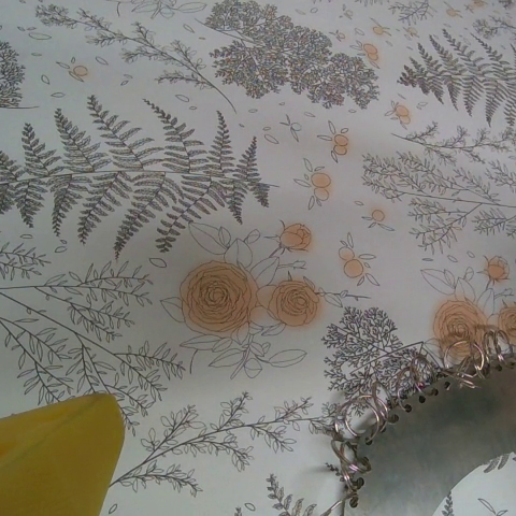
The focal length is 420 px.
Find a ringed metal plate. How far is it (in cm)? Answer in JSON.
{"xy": [460, 429], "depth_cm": 23.4}
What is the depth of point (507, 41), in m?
0.39
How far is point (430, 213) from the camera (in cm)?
28.5
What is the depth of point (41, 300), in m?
0.20
